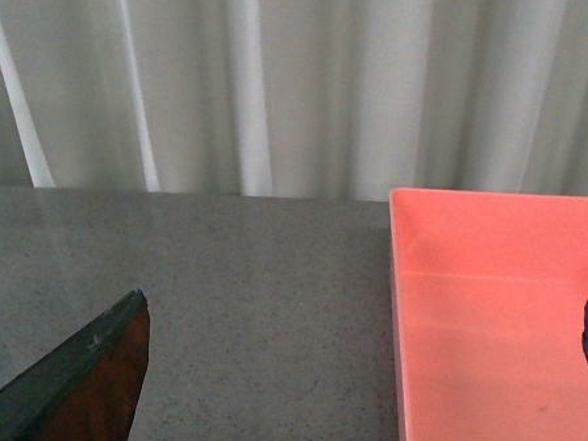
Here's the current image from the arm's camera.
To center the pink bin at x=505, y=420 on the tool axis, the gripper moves 14.3 cm to the right and 29.4 cm down.
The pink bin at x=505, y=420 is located 37.9 cm from the end effector's fingertips.
